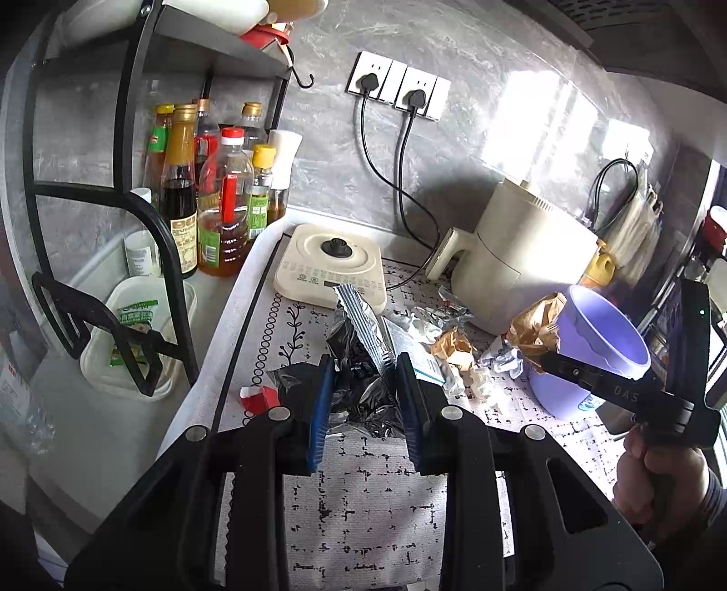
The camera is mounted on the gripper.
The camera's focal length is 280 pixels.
Between the crumpled silver foil wrapper at pixel <360, 345> and the patterned desk mat at pixel <363, 495>, the one lying at greater depth is the patterned desk mat.
The photo places the wall sockets at pixel <396, 93> at a depth of 16.2 inches.
In the real scene, the surface at <602, 254> and the crumpled silver foil wrapper at pixel <360, 345> are separated by 31.8 inches, point to point.
The camera sees the surface at <269, 521> at a depth of 1.5 inches.
The distance from the camera to the surface at <430, 120> exceeds that to the small red scrap at pixel <259, 400> by 8.0 inches.
